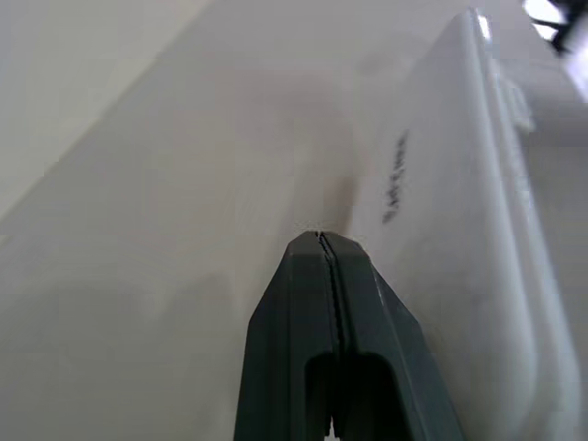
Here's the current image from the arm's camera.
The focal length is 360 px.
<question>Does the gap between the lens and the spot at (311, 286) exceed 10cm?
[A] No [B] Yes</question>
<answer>A</answer>
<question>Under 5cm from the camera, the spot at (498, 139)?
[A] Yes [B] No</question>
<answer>B</answer>
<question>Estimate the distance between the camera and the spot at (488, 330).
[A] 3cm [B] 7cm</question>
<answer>B</answer>
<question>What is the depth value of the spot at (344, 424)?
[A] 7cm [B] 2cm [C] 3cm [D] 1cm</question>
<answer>A</answer>
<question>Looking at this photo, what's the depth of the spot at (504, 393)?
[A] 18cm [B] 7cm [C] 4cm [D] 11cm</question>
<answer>B</answer>
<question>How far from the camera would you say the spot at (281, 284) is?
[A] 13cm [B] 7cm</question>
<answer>B</answer>
